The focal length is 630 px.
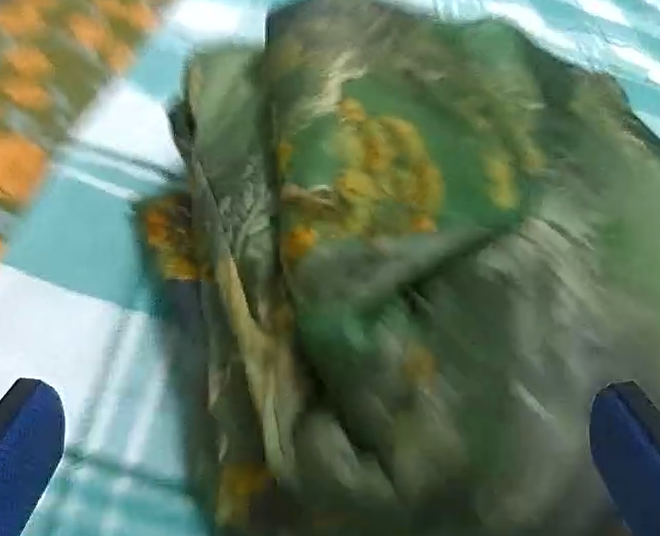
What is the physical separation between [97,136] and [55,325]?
134 mm

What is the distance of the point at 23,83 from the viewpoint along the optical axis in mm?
358

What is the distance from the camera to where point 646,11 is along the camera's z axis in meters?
0.823

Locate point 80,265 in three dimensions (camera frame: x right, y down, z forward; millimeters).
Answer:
(-111, 1, 266)

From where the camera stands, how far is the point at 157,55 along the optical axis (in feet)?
1.349

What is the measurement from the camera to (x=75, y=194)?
0.295 metres

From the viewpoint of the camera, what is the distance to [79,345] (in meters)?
0.239

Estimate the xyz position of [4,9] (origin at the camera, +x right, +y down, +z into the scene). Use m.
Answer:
(-0.255, -0.195, 0.415)

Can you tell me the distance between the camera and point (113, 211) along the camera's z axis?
0.957 ft

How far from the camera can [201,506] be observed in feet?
0.672

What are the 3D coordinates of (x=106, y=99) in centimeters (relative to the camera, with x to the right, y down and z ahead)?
(-13.7, -10.1, 35.9)

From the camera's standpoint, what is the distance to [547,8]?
69.3 centimetres

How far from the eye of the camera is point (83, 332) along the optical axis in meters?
0.243
